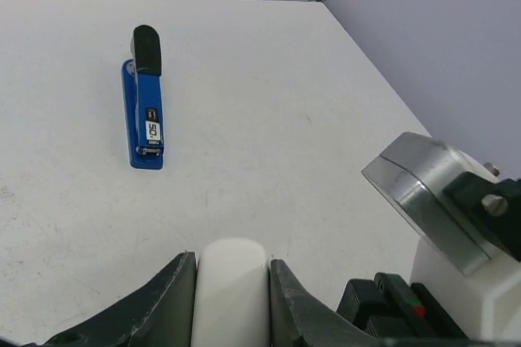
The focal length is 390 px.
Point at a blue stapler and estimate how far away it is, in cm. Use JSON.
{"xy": [141, 72], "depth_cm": 38.7}
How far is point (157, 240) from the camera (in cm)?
36.0
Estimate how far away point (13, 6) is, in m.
0.433
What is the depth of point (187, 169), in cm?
41.4
